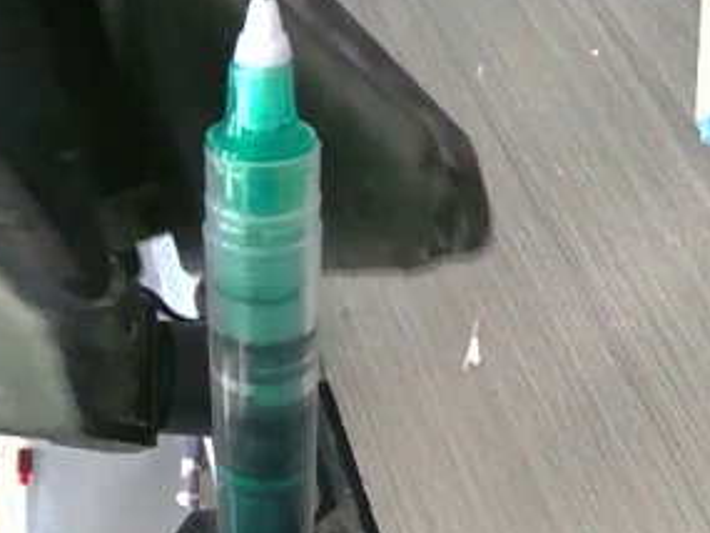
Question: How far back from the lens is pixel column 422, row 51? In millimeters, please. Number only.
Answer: 525

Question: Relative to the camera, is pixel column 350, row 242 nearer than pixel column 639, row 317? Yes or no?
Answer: Yes.

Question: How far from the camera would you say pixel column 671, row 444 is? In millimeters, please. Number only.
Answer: 364

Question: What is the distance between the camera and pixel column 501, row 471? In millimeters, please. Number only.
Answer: 433

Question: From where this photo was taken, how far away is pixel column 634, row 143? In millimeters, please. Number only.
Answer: 400

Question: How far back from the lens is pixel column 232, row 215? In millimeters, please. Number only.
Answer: 87

